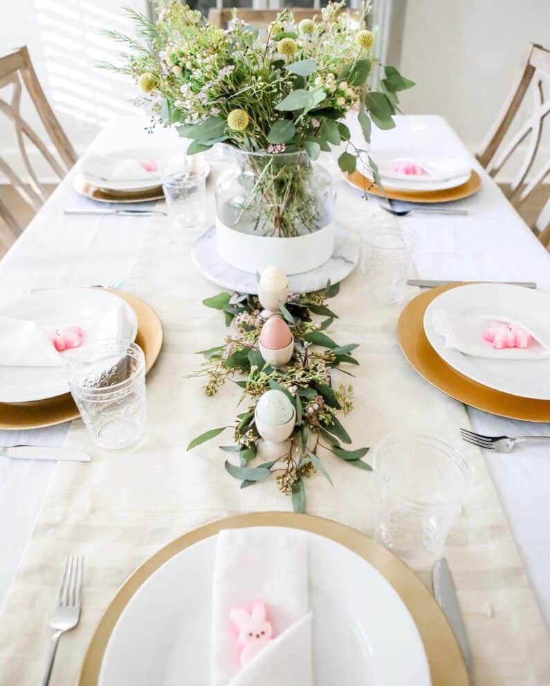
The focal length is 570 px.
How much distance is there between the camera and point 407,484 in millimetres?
666

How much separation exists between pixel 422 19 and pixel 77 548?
3.00 meters

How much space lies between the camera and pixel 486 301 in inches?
36.7

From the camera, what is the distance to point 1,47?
2.94 metres

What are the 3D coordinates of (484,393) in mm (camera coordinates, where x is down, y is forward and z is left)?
(70, 784, -290)

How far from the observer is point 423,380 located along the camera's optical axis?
0.83 metres

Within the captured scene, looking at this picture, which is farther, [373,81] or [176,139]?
[373,81]

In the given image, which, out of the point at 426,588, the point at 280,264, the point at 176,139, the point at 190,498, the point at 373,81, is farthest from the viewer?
the point at 373,81

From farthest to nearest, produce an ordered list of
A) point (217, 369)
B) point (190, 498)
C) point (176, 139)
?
point (176, 139)
point (217, 369)
point (190, 498)

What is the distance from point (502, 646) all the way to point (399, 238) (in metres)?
0.72

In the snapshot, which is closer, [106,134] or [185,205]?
[185,205]

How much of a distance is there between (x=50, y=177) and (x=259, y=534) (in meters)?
3.28

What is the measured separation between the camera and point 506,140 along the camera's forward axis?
3086 mm

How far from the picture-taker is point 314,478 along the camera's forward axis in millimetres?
678

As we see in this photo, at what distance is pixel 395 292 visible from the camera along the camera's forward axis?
996mm

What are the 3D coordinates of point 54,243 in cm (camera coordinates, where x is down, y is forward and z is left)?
(-20, 115, 45)

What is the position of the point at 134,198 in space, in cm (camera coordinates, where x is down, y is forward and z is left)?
(-34, 131, 33)

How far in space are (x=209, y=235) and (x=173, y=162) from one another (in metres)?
0.38

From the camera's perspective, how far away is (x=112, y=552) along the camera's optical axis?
598mm

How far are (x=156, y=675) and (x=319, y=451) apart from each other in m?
0.32

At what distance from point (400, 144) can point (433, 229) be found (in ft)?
1.51

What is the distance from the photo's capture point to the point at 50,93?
10.2 feet
